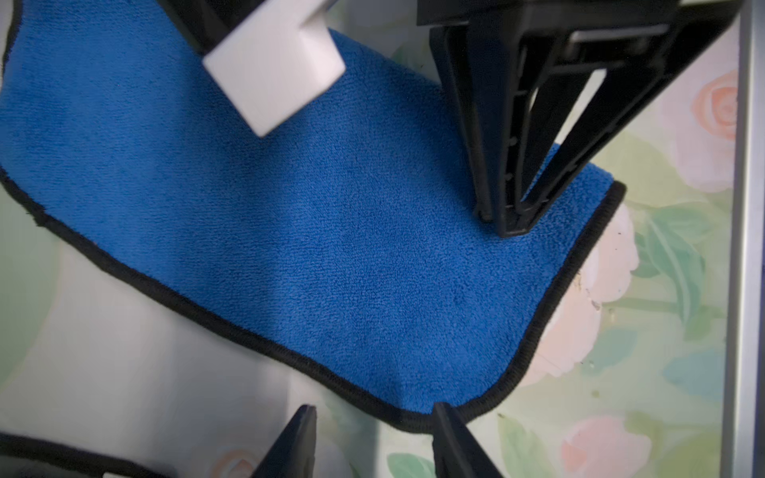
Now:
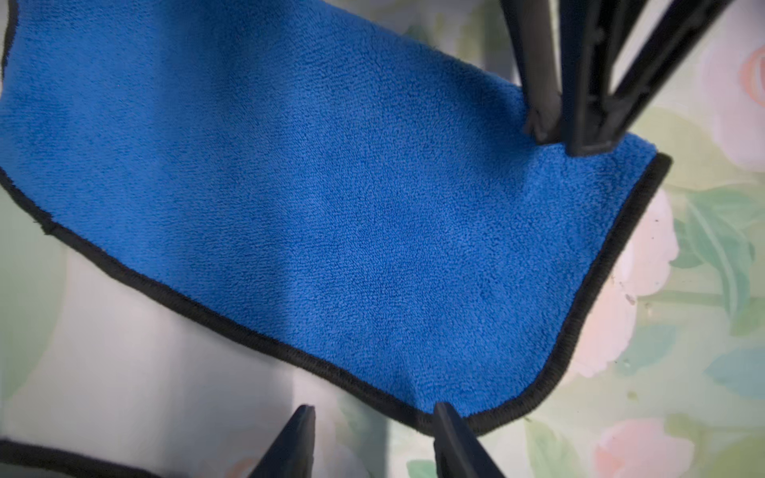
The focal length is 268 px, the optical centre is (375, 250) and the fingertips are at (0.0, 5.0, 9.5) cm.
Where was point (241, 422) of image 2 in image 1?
[227, 415]
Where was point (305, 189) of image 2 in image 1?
[294, 194]
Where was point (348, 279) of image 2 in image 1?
[331, 280]
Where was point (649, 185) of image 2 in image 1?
[607, 210]
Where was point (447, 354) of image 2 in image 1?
[420, 355]
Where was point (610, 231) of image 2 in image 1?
[571, 250]
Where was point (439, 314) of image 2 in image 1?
[415, 317]
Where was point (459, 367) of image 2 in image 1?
[430, 367]
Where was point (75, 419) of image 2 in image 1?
[63, 410]
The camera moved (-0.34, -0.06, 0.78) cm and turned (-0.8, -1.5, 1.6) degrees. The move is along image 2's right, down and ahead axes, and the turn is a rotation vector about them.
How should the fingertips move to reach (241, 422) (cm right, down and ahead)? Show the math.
In image 1: (227, 415)
Lens distortion: small
Without the rotation = (227, 415) rotated by (0.8, 1.5, -1.6) degrees = (242, 412)
Shift in y = 412 - 422 = -10 px
Pixels from centre = 412 - 250 = 162 px
Depth = (focal length * move down - pixels from centre * move ahead) / shift = (268 * (-0.06) - 162 * 0.78) / (-10) = (-16.08 - 126.36) / (-10) = -142.44 / (-10) = 14.2 cm
Right of the camera ≈ -7.1 cm
Down from the camera ≈ 8.5 cm
From the fingertips = (right, down, depth) - fingertips = (-7.1, 8.5, 14.2) - (0.0, 5.0, 9.5) = (-7.1, 3.5, 4.7) cm
Is that point where the fingertips would close? no
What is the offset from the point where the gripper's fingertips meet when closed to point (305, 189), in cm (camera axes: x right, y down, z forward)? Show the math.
In image 1: (294, 194)
Lens distortion: small
Without the rotation = (294, 194) rotated by (0.8, 1.5, -1.6) degrees = (300, 193)
Shift in x = 300 - 305 = -5 px, too small to triangulate
Estimated depth ≈ 12.7 cm
Right of the camera ≈ -3.3 cm
Down from the camera ≈ -2.7 cm
From the fingertips = (right, down, depth) - fingertips = (-3.3, -2.7, 12.7) - (0.0, 5.0, 9.5) = (-3.3, -7.7, 3.2) cm
Is that point where the fingertips would close? no
